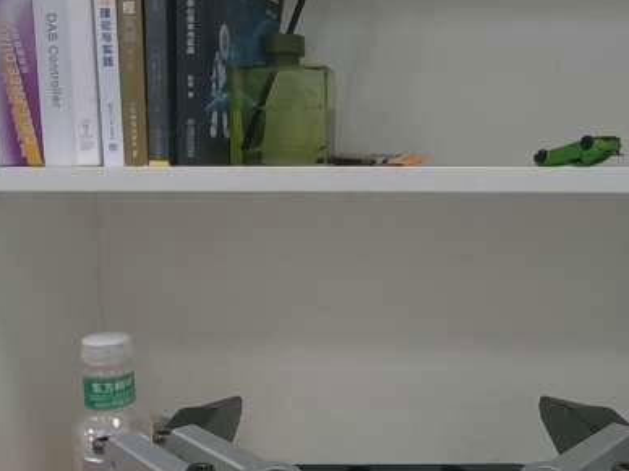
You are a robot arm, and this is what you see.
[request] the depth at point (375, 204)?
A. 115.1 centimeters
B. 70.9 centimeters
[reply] B.
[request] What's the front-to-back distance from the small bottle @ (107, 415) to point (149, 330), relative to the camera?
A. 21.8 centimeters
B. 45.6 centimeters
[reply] A.
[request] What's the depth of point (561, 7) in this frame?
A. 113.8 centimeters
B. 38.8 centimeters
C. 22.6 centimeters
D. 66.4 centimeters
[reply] D.
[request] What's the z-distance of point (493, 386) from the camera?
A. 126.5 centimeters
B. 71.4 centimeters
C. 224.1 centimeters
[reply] B.
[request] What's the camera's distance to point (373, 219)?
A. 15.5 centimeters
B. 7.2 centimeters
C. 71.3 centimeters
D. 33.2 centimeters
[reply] C.
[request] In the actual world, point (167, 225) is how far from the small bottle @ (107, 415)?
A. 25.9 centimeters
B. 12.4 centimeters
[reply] A.
